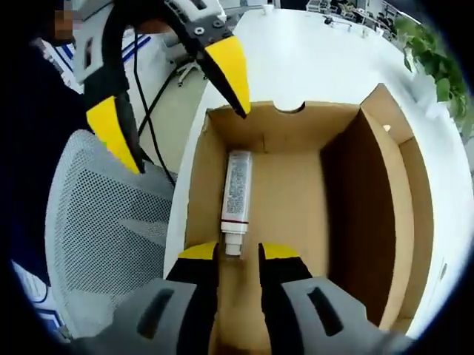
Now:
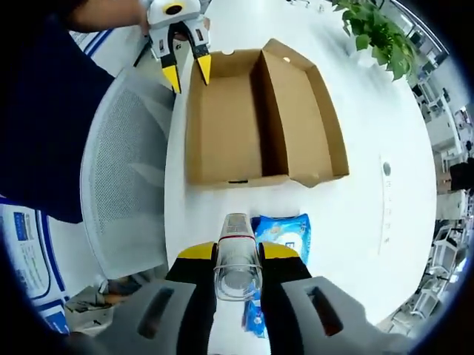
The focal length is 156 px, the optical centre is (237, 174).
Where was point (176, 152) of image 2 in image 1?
hidden
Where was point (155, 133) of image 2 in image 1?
[147, 248]
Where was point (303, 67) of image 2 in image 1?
[400, 140]
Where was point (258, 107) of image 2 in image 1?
[335, 236]
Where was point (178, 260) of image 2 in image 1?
on the gripper
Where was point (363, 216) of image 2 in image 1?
out of view
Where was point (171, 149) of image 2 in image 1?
hidden
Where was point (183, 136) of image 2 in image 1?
hidden
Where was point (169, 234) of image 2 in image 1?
out of view
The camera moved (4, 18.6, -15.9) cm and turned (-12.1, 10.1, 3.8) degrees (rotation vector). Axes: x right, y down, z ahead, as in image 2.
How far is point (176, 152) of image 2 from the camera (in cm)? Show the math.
Match in image 1: hidden, so can't triangulate
Estimated depth ≈ 33.2 cm
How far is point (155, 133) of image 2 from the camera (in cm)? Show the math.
Match in image 1: (147, 248)
Lens distortion: too large to triangulate
Estimated depth ≈ 34.2 cm
